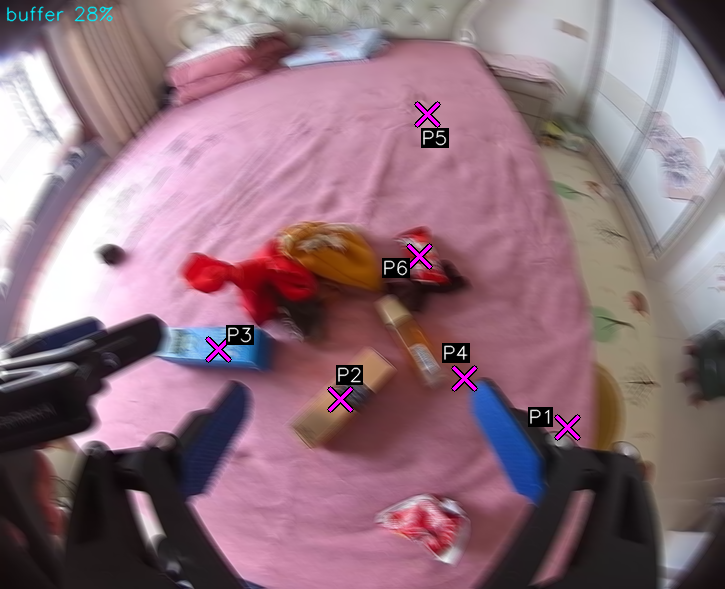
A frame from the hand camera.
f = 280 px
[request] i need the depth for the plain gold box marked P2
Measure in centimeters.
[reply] 27.5 cm
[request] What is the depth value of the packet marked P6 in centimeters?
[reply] 35.5 cm
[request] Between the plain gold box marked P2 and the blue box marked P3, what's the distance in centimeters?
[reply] 16.6 cm
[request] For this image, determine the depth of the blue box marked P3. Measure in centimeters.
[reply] 31.1 cm
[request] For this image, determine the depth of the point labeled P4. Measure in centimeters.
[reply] 30.4 cm
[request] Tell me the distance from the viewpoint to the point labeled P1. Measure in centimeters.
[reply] 25.6 cm
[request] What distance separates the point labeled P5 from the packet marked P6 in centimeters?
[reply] 49.7 cm
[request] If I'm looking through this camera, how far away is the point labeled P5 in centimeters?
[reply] 58.4 cm
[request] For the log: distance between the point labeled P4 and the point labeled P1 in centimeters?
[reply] 16.6 cm
